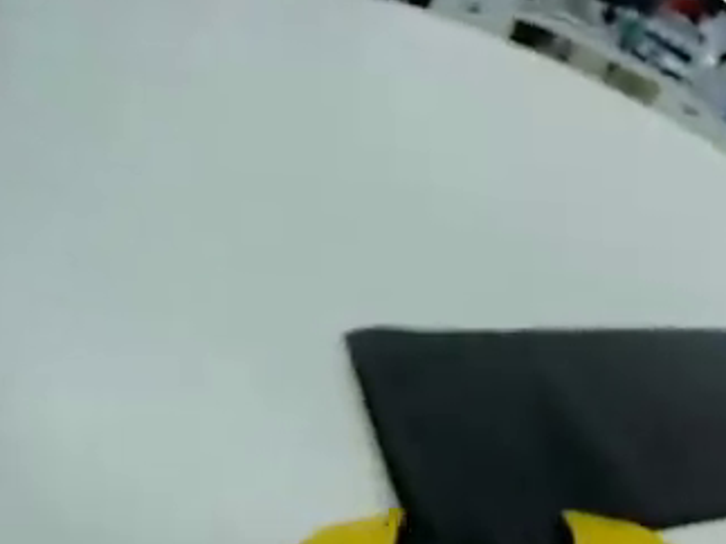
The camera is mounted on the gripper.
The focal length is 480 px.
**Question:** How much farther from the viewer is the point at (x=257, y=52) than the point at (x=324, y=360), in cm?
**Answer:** 26.3

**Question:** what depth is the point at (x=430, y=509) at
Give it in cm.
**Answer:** 12.9

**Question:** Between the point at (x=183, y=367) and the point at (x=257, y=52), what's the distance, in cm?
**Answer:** 37.3

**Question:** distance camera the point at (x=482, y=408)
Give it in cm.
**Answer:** 16.3

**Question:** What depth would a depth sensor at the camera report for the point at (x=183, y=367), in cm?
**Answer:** 15.2

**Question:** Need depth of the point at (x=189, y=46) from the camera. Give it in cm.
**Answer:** 41.7

